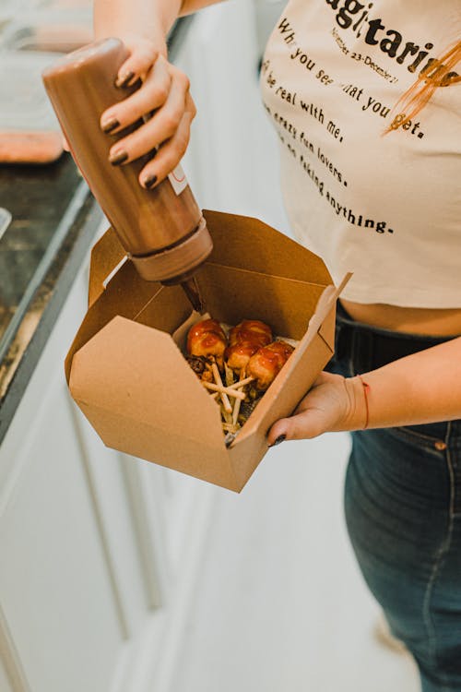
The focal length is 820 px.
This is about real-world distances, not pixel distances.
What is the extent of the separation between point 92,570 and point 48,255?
50 centimetres

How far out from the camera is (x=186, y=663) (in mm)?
1632

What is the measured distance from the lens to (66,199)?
46.8 inches

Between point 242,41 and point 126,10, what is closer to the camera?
point 126,10

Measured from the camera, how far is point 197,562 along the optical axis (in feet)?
5.75

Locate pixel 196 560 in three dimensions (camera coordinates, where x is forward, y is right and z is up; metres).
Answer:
(1.75, -0.07, -0.46)

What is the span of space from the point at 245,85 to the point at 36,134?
1158mm

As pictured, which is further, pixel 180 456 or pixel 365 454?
pixel 365 454

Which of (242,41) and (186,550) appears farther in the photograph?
(242,41)

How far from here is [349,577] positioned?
5.89 feet

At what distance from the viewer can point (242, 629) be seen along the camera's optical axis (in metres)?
1.69

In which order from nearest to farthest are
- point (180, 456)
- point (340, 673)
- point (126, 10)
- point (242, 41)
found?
point (180, 456), point (126, 10), point (340, 673), point (242, 41)

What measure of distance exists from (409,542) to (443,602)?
0.11 metres

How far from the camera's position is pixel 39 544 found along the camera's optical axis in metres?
1.05

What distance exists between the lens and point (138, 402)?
0.69 m

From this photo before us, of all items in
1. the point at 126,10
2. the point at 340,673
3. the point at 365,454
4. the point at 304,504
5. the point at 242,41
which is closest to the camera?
the point at 126,10

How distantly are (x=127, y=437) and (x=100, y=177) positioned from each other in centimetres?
23

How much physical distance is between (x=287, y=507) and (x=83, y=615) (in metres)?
0.79

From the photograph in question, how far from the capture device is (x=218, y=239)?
2.78 ft

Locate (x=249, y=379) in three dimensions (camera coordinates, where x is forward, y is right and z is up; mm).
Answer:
(797, 18, -33)

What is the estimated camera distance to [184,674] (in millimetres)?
1615

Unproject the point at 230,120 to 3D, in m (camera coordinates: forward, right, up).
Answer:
(2.16, 0.00, 0.60)

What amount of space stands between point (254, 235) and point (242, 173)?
5.23ft
